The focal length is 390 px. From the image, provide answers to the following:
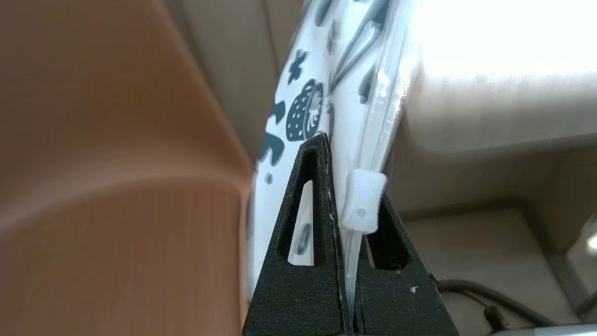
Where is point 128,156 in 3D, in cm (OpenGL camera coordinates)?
(-30.5, 2.1, -69.0)

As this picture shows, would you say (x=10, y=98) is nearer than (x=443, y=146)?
No

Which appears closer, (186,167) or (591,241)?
(186,167)

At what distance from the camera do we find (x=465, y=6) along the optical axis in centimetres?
25.1

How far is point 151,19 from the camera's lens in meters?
0.523

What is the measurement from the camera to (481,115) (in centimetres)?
25.7

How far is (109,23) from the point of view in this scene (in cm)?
51.6

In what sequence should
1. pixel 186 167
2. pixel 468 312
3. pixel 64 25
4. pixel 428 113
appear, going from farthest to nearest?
pixel 468 312 > pixel 186 167 > pixel 64 25 > pixel 428 113

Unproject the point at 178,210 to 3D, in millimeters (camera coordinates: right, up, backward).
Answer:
(-194, -68, -628)

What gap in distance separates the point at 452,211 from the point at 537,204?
0.267m

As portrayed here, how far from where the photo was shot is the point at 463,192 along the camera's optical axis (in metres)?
1.226

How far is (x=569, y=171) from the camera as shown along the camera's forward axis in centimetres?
108.7

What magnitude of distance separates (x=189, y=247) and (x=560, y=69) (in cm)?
50.1

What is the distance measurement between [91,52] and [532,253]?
1.328 m

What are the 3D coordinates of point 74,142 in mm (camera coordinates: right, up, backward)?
(-379, 43, -649)

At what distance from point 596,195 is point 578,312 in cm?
36.6

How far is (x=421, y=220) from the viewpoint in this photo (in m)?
1.341

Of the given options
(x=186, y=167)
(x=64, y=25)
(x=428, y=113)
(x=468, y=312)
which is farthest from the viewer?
(x=468, y=312)

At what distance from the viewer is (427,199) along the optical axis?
1.250 metres

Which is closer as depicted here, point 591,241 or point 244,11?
point 244,11

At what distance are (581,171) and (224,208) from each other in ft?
3.220

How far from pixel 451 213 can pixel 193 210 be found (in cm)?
98.7

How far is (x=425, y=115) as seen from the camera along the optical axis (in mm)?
256
